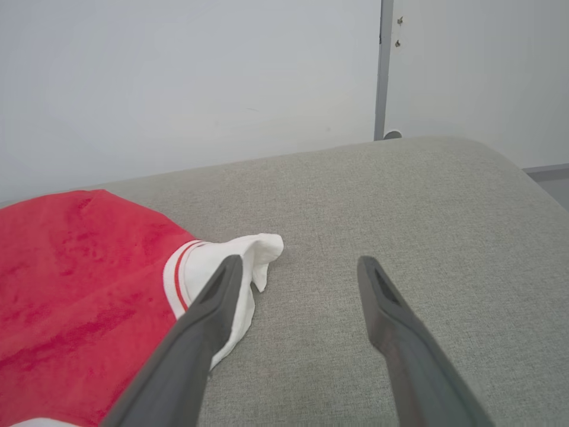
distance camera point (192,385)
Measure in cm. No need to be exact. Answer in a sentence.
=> From the lens, point (192,385) is about 7 centimeters away.
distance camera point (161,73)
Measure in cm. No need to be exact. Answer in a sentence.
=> From the lens, point (161,73) is about 52 centimeters away.
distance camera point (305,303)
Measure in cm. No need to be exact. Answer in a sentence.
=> From the lens, point (305,303) is about 24 centimeters away.
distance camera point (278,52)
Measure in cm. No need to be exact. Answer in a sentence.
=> From the lens, point (278,52) is about 51 centimeters away.
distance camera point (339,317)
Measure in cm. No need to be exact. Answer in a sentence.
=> From the lens, point (339,317) is about 23 centimeters away.
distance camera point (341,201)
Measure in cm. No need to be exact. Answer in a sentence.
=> From the lens, point (341,201) is about 33 centimeters away.
